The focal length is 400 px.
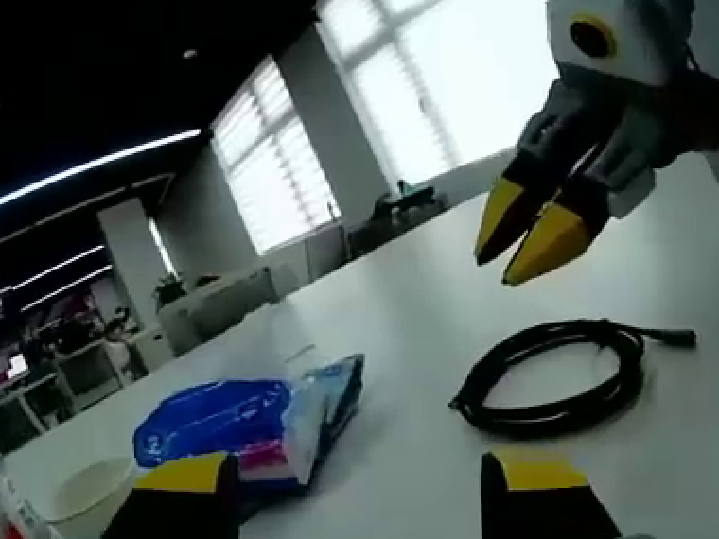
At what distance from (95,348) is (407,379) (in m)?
2.950

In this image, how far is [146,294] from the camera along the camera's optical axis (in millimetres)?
4807

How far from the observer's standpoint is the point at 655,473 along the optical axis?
0.129m

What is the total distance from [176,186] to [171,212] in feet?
1.317

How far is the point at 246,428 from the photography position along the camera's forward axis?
250 millimetres

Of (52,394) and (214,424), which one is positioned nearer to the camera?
(214,424)

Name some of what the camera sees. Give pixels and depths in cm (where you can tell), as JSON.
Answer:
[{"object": "white counter", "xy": [396, 530], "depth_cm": 18.1}, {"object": "blue tissue pack", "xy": [239, 422], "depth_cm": 25.3}, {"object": "coiled black cable", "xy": [551, 371]}, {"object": "paper cup", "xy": [91, 490], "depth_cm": 15.9}]

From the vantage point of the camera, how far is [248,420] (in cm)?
25.3

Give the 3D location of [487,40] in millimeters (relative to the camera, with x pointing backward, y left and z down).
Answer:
(-2184, -812, -1475)

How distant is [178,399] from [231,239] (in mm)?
5042

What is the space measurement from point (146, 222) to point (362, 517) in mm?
5699

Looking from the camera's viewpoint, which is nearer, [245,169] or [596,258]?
[596,258]

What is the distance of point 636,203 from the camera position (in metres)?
0.174

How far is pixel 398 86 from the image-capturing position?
9.239ft

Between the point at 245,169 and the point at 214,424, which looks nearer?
the point at 214,424

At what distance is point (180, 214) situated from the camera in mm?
5446

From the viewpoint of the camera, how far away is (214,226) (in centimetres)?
524.7

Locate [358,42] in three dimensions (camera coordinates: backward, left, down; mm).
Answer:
(-2901, 20, -1850)
